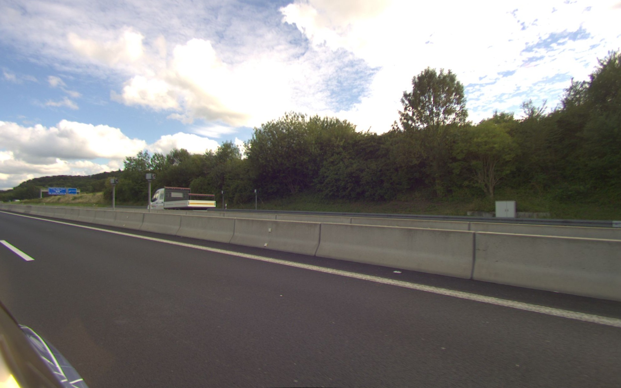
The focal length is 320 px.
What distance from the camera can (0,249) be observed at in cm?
991

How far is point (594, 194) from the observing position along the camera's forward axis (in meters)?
20.8

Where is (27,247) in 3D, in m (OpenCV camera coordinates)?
(-9.08, 1.73, 10.53)

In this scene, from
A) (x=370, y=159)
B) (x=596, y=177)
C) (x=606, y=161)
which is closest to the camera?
(x=606, y=161)

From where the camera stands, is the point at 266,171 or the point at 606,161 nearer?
the point at 606,161

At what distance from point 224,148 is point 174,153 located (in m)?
10.7

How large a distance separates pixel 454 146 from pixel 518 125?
4353mm

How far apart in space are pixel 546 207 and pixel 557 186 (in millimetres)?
2929

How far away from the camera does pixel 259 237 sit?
30.7ft

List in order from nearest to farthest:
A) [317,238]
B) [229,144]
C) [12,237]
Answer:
[317,238] < [12,237] < [229,144]

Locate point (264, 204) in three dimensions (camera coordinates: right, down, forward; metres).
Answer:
(-4.94, 1.34, 39.04)

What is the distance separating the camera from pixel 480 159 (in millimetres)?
24420

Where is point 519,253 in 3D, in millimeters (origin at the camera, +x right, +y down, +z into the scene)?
(3453, 959, 5208)

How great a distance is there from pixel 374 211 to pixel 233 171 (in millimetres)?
23809

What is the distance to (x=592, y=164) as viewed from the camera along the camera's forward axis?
2023 cm

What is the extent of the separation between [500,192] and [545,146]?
4.28 m

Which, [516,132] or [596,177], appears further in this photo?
[516,132]

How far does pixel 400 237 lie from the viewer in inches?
256

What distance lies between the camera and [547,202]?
845 inches

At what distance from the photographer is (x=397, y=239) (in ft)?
21.6

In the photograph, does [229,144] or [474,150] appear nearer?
[474,150]

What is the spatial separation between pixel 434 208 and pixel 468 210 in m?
2.67

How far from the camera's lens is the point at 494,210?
22.8 m
